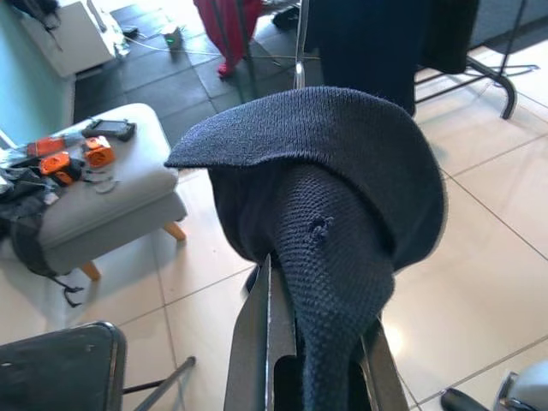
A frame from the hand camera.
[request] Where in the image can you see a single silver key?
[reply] Not in frame
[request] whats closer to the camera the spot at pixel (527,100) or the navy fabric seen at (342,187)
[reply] navy fabric seen at (342,187)
